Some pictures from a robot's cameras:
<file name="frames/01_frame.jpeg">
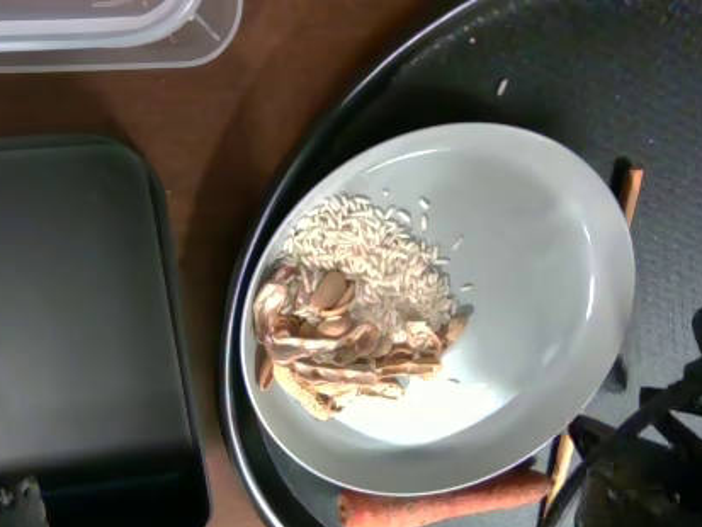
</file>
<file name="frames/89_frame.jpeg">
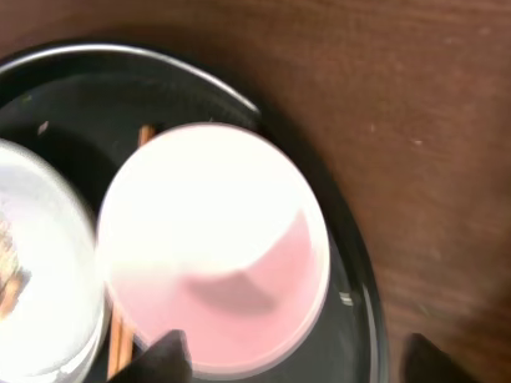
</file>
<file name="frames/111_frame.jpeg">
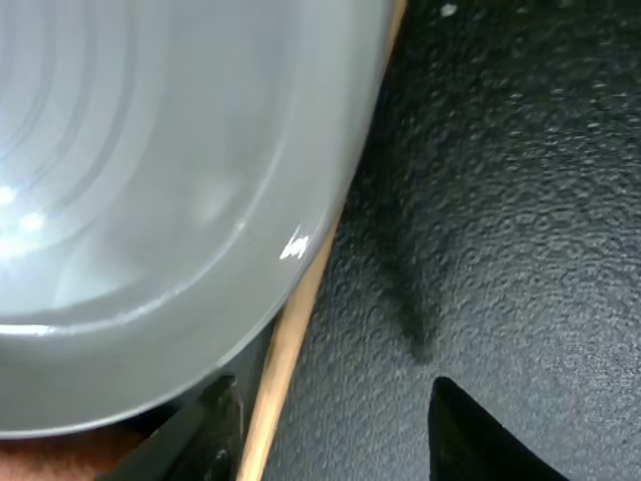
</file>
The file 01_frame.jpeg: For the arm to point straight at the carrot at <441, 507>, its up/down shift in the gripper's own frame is 15.5 cm down.
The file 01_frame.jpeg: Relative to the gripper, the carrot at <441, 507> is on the right.
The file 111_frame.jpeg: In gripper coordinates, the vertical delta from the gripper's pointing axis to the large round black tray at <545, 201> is 4.2 cm up.
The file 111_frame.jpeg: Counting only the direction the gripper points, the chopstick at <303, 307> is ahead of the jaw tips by 1.3 cm.
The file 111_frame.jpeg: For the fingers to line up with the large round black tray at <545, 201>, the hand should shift 4.4 cm right.
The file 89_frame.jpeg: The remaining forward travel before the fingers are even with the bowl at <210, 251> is 13.8 cm.
